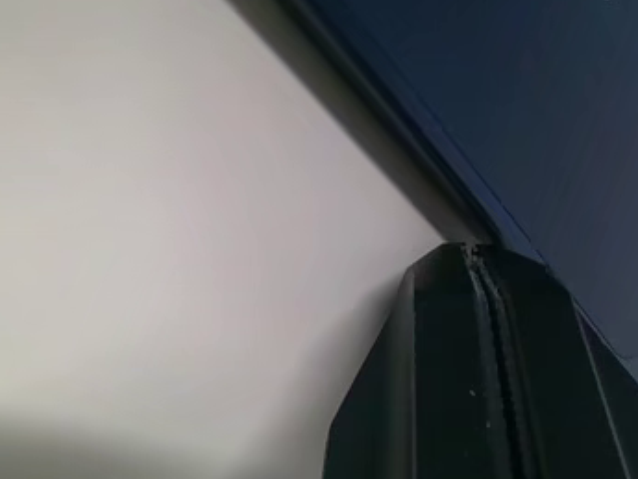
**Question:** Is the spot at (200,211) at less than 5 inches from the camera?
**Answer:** Yes

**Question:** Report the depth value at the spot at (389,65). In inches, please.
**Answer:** I'd say 3.1 inches.

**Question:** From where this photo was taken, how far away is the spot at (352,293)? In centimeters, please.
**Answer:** 9.4 centimeters.

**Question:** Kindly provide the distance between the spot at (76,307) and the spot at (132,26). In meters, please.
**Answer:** That's roughly 0.029 meters.

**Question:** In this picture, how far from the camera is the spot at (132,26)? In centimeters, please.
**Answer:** Close to 7.5 centimeters.

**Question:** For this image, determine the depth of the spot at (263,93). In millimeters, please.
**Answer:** Close to 83 millimeters.

